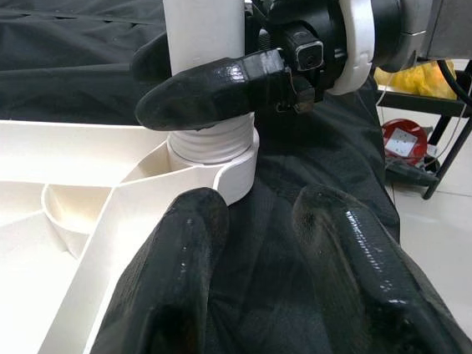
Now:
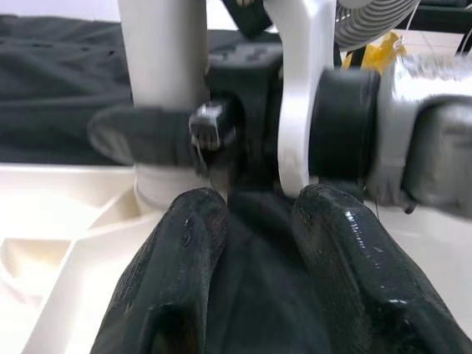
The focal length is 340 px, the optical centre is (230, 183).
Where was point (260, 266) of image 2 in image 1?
[283, 224]
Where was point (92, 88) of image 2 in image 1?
[116, 57]
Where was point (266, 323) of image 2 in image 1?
[289, 275]
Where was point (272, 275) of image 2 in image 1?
[295, 232]
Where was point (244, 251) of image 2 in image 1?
[267, 209]
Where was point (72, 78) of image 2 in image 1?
[96, 49]
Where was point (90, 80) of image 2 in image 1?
[114, 50]
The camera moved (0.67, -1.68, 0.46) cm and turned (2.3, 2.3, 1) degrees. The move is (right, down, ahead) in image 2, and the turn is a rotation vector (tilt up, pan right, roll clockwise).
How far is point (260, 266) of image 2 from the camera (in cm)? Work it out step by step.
Same point in image 1: (283, 224)
Lens distortion: small
Without the rotation = (283, 224) rotated by (-2.3, -2.3, -1) degrees = (270, 237)
Shift in y = 237 - 266 = -29 px
Pixels from centre = 237 - 183 = 54 px
Depth = (focal length · move down - pixels from centre · move ahead) / shift = (340 · (-1.68) - 54 · 0.46) / (-29) = (-571.2 - 24.84) / (-29) = -596.04 / (-29) = 20.6 cm
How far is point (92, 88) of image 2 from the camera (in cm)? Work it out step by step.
Same point in image 1: (116, 57)
Lens distortion: small
Without the rotation = (116, 57) rotated by (-2.3, -2.3, -1) degrees = (100, 73)
Shift in y = 73 - 88 = -15 px
Pixels from centre = 73 - 183 = -110 px
Depth = (focal length · move down - pixels from centre · move ahead) / shift = (340 · (-1.68) - (-110) · 0.46) / (-15) = (-571.2 - (-50.6)) / (-15) = -520.6 / (-15) = 34.7 cm
